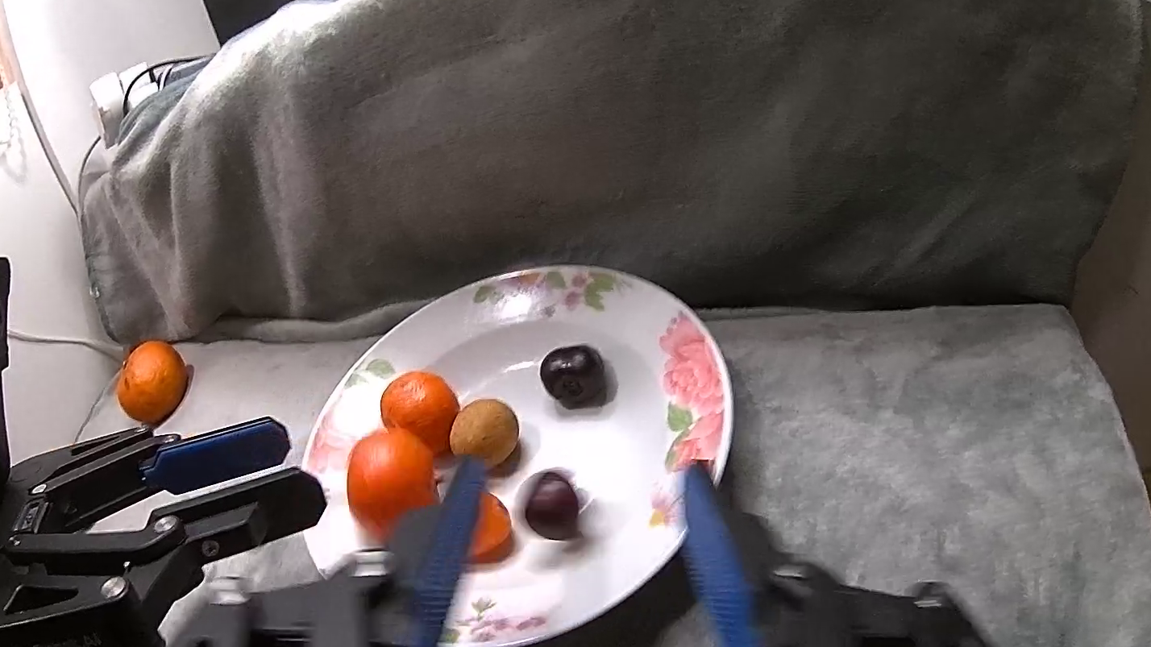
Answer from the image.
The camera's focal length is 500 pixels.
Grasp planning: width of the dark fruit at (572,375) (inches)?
1.0 inches
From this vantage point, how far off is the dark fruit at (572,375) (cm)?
20.2 centimetres
